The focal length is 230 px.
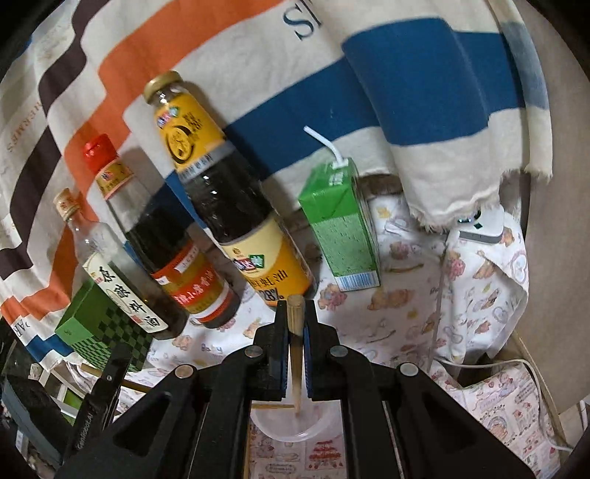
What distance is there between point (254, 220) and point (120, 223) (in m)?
0.151

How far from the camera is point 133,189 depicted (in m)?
0.175

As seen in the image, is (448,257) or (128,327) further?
(128,327)

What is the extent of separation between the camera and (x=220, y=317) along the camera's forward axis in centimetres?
24.7

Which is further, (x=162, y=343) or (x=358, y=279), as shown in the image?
(x=162, y=343)

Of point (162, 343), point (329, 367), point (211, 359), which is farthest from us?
point (162, 343)

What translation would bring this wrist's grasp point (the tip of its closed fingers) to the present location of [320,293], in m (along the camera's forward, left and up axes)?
(0.098, -0.025, -0.009)

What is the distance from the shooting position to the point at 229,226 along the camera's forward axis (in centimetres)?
16.6

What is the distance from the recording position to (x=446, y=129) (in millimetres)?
81

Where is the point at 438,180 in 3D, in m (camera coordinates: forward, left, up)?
(0.101, -0.078, 0.037)

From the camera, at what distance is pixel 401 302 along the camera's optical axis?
19.9 cm

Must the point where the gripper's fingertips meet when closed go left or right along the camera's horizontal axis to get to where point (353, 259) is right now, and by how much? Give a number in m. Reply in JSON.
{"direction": "right", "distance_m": 0.047}

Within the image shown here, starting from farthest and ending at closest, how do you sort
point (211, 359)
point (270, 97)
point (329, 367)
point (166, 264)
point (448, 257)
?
point (211, 359) > point (166, 264) > point (448, 257) > point (270, 97) > point (329, 367)

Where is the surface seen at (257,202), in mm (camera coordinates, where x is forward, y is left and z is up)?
(169, 29, 35)

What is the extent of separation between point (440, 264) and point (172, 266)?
263 mm

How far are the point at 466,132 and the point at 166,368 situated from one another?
0.417m

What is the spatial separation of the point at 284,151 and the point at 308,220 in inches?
2.88

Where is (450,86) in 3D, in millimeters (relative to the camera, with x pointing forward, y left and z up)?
(67, -74, 78)

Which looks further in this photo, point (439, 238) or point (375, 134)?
point (439, 238)

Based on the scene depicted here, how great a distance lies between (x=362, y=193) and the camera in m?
0.201

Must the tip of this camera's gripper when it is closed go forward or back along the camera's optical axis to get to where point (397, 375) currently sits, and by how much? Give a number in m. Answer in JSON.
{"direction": "back", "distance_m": 0.071}

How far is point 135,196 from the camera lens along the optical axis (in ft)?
0.579

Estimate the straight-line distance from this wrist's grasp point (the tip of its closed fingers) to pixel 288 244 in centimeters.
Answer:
7.8

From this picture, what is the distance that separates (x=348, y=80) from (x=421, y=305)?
0.224 meters

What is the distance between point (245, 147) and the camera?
18.4cm

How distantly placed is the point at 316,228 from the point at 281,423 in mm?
190

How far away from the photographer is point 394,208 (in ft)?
0.835
